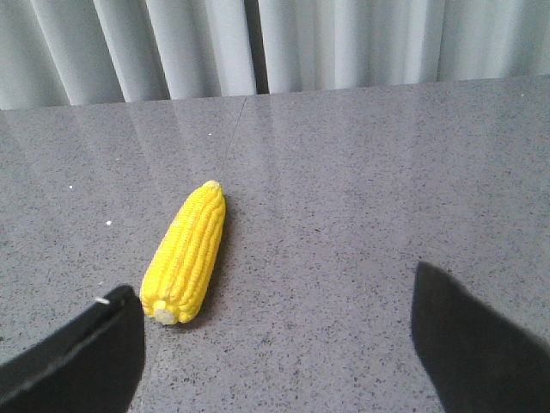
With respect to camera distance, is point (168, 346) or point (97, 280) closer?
point (168, 346)

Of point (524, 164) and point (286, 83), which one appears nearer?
point (524, 164)

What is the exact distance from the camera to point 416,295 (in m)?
0.119

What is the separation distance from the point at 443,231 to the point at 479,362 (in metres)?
0.345

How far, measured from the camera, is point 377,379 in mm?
294

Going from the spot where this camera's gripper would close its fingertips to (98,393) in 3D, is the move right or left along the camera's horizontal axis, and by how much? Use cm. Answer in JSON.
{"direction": "left", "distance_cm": 4.0}

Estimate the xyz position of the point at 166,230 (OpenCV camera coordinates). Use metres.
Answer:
(-0.112, 0.036, 0.450)

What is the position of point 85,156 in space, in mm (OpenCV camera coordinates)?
(-265, -57, 605)

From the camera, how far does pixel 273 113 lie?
66.0 centimetres

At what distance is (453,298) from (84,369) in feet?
0.262

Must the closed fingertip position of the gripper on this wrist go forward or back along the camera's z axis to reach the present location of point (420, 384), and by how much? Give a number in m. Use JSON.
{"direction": "forward", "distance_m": 0.172}

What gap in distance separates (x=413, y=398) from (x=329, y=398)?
2.17 inches

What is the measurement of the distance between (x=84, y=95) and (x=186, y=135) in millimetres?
264

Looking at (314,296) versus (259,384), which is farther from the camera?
(314,296)

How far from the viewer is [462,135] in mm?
546

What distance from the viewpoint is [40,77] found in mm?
777

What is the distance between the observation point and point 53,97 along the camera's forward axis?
31.52 inches

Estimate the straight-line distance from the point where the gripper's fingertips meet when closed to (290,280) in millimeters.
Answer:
263

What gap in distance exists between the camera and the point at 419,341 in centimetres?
11.4

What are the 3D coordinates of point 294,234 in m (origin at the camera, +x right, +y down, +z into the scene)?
(0.022, 0.038, 0.425)

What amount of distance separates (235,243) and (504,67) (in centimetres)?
53.1

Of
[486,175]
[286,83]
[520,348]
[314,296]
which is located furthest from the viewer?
[286,83]

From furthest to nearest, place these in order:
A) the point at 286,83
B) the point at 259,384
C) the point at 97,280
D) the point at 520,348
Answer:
the point at 286,83
the point at 97,280
the point at 259,384
the point at 520,348

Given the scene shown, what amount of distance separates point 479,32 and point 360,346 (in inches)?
21.74

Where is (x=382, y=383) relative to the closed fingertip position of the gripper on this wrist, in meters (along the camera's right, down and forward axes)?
(0.073, 0.096, 0.175)

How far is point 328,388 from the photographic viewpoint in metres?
0.293

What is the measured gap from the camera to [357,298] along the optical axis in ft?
1.154
